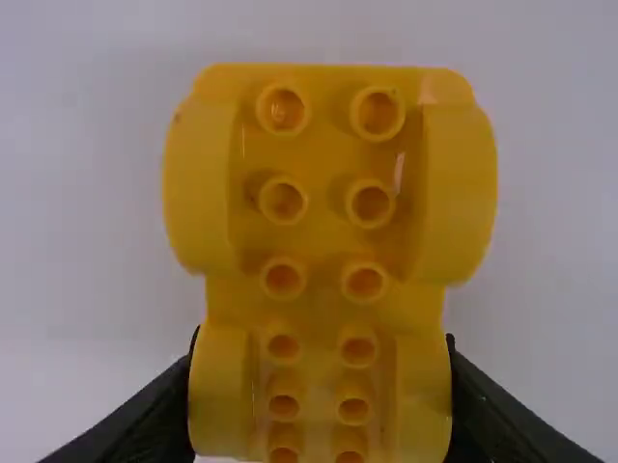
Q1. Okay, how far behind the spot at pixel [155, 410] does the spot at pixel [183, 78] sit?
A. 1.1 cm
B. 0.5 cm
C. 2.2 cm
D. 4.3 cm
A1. D

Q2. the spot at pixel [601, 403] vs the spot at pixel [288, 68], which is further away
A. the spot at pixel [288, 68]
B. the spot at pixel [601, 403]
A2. B

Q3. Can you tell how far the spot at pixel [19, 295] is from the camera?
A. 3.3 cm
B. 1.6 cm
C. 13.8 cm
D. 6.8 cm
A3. C

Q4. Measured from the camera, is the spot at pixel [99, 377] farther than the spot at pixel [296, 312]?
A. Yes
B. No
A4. A

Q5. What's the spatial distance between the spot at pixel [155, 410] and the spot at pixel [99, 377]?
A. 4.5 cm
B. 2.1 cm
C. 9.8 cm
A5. C

